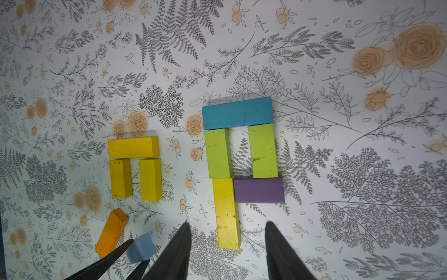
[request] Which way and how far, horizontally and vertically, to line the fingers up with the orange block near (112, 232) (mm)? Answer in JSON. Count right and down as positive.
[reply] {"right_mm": -197, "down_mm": 162}
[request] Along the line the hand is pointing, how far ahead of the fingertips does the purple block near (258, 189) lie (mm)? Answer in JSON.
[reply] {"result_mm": 84}
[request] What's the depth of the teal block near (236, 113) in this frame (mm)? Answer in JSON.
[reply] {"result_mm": 194}
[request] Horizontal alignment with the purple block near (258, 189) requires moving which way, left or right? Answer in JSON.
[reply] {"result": "right"}
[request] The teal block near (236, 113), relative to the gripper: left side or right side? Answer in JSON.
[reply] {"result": "right"}
